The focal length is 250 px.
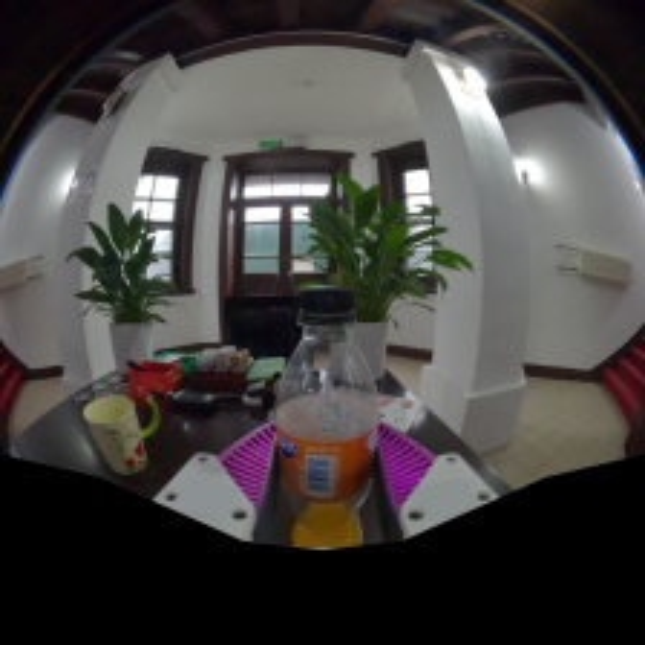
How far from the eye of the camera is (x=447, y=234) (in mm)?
1175

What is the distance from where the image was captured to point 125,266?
1.713 feet

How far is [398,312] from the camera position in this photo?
129.50 inches

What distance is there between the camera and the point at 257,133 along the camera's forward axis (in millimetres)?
2789

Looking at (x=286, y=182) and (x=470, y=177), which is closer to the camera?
(x=470, y=177)

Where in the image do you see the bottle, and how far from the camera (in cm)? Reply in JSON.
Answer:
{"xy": [329, 421], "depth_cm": 9.8}

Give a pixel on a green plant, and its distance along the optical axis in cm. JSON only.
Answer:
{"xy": [122, 266], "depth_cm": 55.9}

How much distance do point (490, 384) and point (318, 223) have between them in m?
1.12

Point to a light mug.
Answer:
[119, 430]

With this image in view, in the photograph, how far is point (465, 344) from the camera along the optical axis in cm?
110.5

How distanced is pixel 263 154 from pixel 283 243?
1408mm

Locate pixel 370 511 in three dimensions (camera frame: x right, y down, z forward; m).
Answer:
(0.052, 0.218, 0.222)

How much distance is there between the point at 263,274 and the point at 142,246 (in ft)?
10.36

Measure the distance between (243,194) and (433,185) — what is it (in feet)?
10.20

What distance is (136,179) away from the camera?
3.728 feet

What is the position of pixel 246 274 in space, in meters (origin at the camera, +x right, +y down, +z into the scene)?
(-1.178, -0.696, 3.637)

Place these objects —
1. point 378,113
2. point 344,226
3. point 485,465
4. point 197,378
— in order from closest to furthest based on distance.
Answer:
point 485,465, point 197,378, point 344,226, point 378,113

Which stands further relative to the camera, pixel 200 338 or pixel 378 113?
pixel 200 338

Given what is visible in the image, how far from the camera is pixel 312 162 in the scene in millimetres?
3185

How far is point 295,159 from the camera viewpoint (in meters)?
3.08
